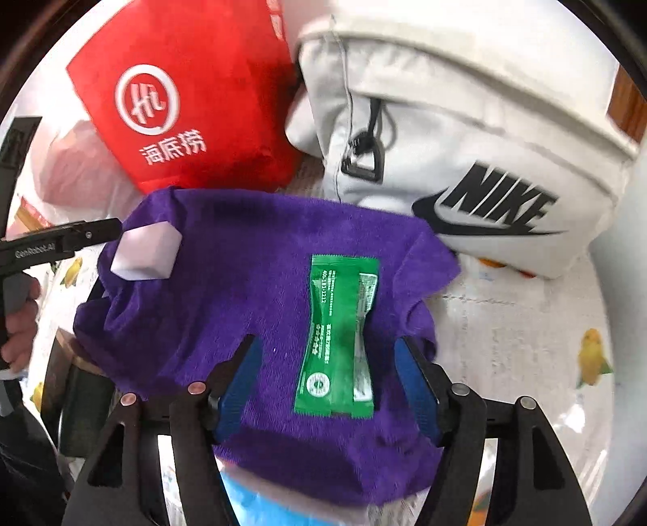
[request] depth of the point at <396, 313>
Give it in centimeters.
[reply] 16.3 centimeters
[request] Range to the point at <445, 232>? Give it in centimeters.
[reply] 18.3 centimeters
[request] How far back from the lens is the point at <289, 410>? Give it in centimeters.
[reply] 15.7 centimeters
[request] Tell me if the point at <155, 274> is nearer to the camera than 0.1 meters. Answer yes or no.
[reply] no
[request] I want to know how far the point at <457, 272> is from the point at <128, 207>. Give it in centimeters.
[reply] 42.4 centimeters
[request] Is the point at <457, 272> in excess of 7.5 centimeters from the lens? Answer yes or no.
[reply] yes
